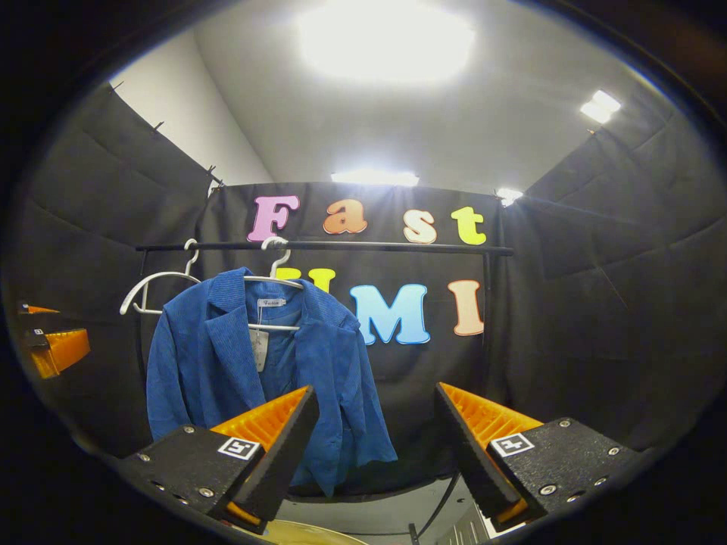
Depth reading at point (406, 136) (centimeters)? 228.1 centimeters
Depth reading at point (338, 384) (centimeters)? 43.5 centimeters
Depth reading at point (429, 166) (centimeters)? 275.3 centimeters
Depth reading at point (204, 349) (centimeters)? 31.1 centimeters
